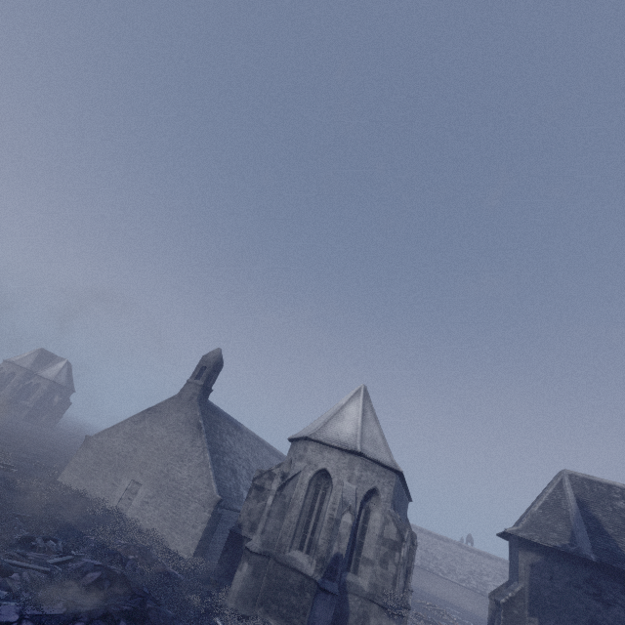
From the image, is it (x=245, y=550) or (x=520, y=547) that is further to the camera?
(x=520, y=547)

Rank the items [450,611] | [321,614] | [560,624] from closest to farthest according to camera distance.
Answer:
[321,614] < [560,624] < [450,611]

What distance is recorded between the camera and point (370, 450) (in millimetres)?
16219

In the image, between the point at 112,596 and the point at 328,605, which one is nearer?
the point at 112,596

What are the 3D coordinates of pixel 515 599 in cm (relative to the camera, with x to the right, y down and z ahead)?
(1026, 1452, 1583)

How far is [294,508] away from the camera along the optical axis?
14852 millimetres

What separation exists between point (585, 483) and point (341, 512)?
15687 mm

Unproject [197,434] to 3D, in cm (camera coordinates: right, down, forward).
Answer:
(-823, 872, 2241)

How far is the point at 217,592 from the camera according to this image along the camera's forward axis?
14.7 metres

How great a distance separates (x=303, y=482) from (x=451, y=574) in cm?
5828

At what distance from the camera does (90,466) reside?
23.4 metres

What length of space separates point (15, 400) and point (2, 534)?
6216 centimetres

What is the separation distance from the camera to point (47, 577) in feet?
32.0

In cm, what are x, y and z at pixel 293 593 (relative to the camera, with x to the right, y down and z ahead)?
(-79, 1171, 1303)

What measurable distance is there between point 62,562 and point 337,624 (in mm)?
10681

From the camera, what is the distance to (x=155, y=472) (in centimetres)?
2172

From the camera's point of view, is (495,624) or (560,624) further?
(495,624)

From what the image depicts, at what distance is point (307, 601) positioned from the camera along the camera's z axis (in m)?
12.8

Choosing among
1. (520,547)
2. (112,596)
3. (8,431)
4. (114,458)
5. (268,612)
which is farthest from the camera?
(8,431)

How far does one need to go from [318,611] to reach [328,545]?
2278 millimetres

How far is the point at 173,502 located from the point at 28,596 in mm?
12886

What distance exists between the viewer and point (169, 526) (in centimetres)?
1902

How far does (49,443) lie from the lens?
4038 cm
